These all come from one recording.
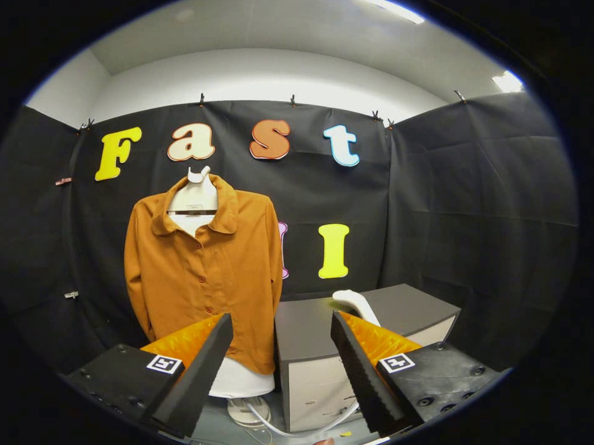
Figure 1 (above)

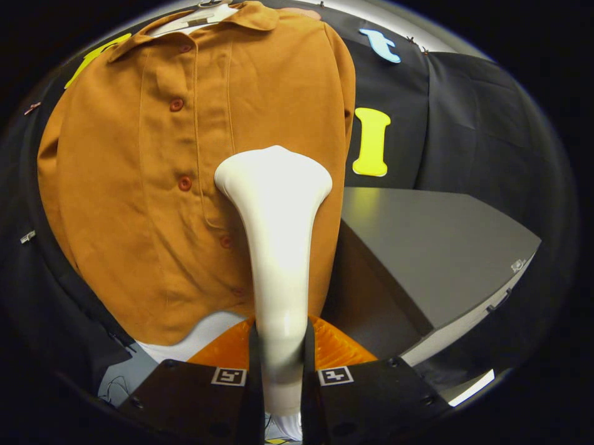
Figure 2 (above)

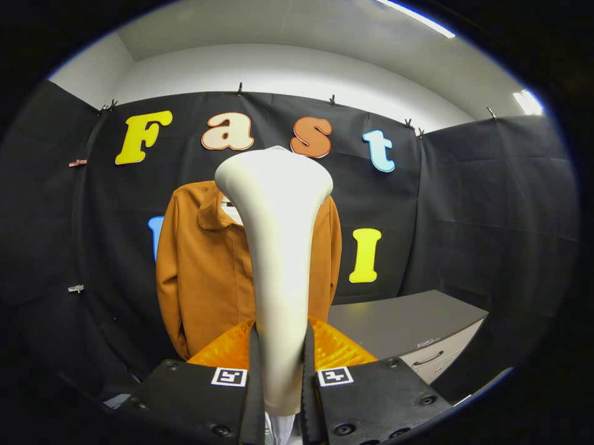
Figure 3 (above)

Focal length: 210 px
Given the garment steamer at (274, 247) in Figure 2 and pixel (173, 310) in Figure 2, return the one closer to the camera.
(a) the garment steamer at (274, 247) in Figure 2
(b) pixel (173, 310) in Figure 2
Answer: (a)
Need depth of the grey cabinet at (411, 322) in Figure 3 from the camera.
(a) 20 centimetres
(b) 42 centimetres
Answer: (b)
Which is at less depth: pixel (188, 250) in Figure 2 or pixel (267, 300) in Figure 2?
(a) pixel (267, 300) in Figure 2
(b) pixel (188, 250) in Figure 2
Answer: (a)
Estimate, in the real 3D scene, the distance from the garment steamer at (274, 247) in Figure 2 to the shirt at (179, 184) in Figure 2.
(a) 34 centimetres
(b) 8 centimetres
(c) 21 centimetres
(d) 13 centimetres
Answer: (d)
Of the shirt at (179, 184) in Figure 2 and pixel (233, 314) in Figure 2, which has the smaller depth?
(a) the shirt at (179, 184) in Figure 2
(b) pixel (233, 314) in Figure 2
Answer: (a)
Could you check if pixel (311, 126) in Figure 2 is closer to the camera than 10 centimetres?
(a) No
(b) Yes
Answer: (a)
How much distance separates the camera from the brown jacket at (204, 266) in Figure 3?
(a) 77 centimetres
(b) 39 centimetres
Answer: (b)
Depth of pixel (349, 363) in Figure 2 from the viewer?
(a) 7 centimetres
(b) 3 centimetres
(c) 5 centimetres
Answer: (a)
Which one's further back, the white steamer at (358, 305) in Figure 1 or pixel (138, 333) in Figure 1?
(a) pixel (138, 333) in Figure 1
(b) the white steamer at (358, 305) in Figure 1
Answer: (a)
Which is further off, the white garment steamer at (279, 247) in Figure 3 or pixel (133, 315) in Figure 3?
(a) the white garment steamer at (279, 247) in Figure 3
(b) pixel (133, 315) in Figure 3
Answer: (b)
